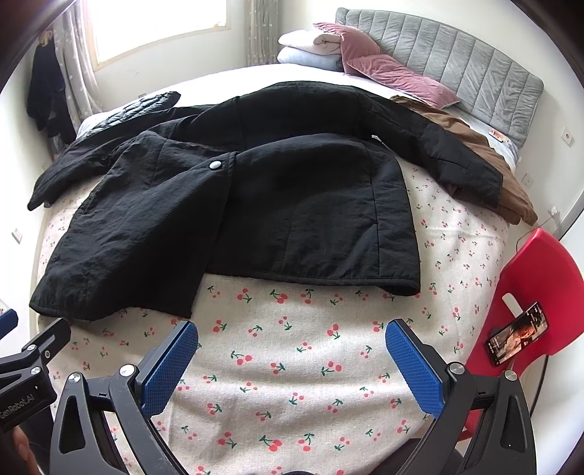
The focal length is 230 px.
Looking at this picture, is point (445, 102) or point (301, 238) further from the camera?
point (445, 102)

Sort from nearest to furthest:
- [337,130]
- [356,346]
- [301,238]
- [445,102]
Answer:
[356,346] < [301,238] < [337,130] < [445,102]

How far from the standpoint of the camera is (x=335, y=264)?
0.791 ft

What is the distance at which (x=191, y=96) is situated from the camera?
595 millimetres

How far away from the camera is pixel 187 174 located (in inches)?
9.63

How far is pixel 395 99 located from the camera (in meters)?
0.59

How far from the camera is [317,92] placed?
0.41 meters

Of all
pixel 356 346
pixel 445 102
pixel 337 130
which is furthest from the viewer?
pixel 445 102

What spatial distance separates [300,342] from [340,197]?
0.619ft

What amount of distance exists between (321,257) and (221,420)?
19.6 centimetres

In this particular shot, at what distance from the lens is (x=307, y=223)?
265 millimetres

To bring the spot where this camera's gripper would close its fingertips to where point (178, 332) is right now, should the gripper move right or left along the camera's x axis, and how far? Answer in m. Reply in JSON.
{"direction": "left", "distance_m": 0.057}

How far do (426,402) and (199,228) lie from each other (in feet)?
0.84

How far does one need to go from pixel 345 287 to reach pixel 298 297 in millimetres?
55

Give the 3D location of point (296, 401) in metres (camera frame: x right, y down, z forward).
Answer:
(0.004, 0.131, 0.172)

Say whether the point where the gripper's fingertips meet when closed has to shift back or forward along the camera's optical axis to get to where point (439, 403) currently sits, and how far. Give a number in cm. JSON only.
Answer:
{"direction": "back", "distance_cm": 7.6}

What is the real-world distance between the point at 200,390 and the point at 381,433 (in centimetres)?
17.5

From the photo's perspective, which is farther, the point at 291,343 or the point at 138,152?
the point at 138,152

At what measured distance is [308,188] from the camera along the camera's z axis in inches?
11.34

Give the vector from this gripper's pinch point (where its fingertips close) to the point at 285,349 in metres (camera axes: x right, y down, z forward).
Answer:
(-0.008, 0.054, 0.075)

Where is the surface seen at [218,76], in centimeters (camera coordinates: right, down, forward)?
(-37.1, -89.6, 81.3)

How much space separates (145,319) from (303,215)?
226 mm

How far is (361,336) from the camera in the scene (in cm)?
21.6

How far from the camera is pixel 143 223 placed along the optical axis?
203 mm

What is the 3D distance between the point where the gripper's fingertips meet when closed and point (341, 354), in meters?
0.11

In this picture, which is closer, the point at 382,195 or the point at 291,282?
the point at 291,282

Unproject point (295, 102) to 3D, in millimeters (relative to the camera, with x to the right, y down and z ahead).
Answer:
(6, -335, 411)
